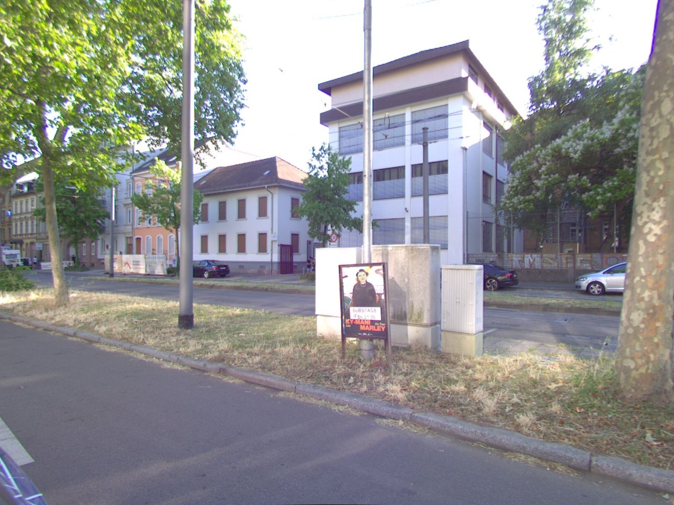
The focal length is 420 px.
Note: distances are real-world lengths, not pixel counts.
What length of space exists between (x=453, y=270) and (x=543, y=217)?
25.6 m

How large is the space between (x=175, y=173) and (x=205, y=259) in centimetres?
919

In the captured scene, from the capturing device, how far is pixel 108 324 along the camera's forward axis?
8170mm

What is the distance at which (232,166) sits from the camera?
48957 mm

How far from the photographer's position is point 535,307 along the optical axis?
500 inches

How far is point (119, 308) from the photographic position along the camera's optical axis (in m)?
10.2

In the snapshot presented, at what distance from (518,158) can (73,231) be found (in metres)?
47.3

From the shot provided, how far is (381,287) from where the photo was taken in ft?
16.0

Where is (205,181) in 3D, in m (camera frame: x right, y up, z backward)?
(-14.84, 7.80, -47.30)

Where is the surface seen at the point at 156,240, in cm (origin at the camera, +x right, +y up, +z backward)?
(-2078, 142, -4834)

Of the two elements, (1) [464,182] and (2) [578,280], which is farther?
(1) [464,182]

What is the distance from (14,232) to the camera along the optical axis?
74.3m

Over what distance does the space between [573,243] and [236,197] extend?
1195 inches

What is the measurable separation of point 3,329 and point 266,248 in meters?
29.4

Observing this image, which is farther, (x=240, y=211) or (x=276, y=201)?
(x=240, y=211)

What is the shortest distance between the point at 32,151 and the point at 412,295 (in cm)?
880

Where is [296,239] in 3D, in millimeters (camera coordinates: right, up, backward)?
(-3776, 1177, -39605)

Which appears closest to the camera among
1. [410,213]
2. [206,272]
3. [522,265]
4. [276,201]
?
[522,265]

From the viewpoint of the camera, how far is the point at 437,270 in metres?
5.84

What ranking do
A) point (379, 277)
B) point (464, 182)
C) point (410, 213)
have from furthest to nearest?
point (410, 213), point (464, 182), point (379, 277)

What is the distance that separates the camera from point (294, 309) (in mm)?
13288

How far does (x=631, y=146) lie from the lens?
20.7m

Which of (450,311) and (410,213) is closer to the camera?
(450,311)
